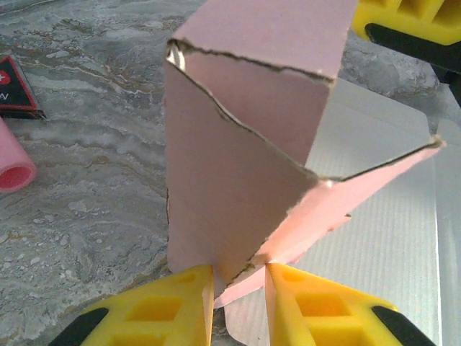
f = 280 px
Relative to where the gripper currently aims, the paper box at column 226, row 155 lies 0.3 cm left and 5.1 cm up.
In the gripper's forward direction, the gap from the tips to the pink tube measures 6.2 cm.
To face the pink tube head-on, the hand should translate 11.4 cm left and 1.1 cm up.
